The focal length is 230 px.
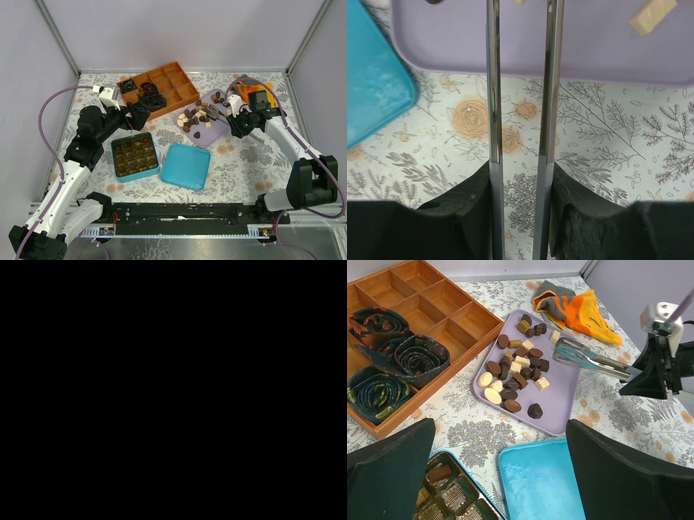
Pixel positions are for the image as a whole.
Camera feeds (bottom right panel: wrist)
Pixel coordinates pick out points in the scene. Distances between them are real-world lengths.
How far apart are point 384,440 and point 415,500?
3.7 cm

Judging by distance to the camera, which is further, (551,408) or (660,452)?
(660,452)

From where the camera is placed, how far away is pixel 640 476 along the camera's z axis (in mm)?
71

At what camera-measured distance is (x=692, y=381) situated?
2.448 ft

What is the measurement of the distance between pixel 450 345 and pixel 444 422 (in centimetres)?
17.5

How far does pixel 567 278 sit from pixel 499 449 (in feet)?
2.191

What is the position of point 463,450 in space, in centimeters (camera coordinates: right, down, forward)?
(-10.0, 10.6, 40.2)

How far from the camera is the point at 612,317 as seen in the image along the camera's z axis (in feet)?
2.658

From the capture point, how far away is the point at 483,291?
626 mm

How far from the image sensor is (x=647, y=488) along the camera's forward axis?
68 millimetres

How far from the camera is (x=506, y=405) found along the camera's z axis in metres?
0.457

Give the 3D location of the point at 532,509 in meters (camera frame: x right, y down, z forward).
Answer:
(0.019, 0.205, 0.397)

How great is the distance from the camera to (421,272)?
1.769 feet

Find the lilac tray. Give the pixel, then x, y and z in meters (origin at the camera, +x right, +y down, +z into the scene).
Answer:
(560,402), at (0.089, 0.028, 0.536)

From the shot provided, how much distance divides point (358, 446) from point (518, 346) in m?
0.379

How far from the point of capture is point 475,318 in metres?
0.548

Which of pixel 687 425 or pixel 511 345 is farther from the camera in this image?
pixel 687 425

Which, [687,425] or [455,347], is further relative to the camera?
[687,425]
